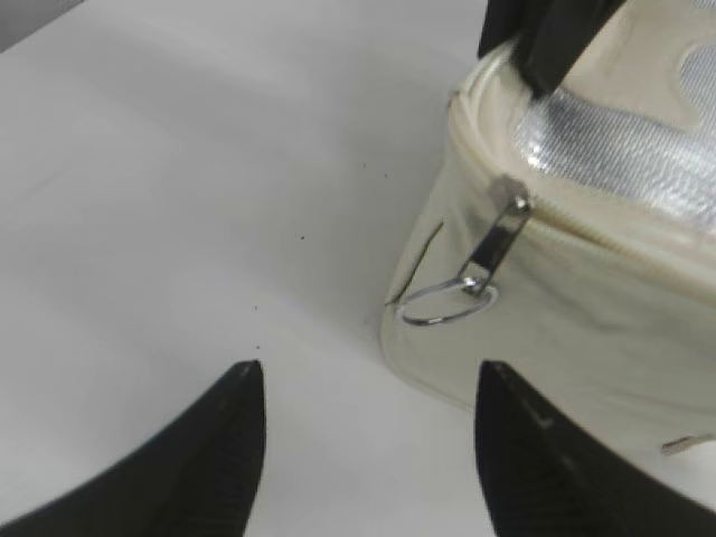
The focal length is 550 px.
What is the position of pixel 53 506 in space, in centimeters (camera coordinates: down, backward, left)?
(3.1, -6.8, 3.7)

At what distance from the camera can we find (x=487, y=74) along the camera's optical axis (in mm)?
171

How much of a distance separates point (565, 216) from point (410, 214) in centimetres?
18.9

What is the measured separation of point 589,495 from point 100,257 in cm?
27.9

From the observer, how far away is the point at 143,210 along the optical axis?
313mm

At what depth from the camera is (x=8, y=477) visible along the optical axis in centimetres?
23.0

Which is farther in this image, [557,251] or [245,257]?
[245,257]

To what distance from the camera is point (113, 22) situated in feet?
1.316

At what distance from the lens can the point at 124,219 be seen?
30.8 cm

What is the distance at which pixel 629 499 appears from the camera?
0.230 ft

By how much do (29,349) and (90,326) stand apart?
0.027 meters

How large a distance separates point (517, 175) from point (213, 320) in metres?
0.182

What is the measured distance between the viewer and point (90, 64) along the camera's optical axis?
0.374m

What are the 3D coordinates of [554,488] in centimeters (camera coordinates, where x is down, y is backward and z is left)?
(3.3, -7.7, -2.7)

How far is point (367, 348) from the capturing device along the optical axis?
28.1cm

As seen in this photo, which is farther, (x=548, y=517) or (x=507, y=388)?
(x=507, y=388)

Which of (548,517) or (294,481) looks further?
(294,481)

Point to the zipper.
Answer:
(492, 250)
